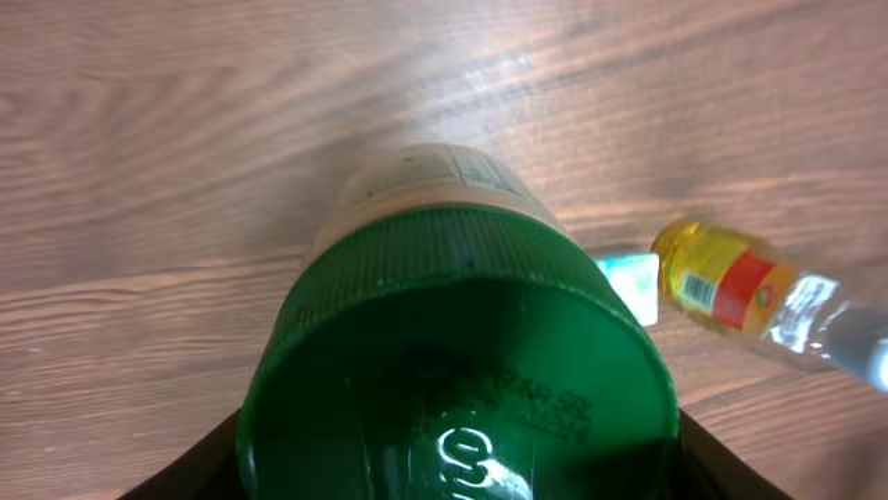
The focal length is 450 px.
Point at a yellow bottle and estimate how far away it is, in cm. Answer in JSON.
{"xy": [784, 310], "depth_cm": 22.5}
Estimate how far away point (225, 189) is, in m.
0.296
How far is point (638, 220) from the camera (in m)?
0.326
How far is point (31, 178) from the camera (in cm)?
28.3
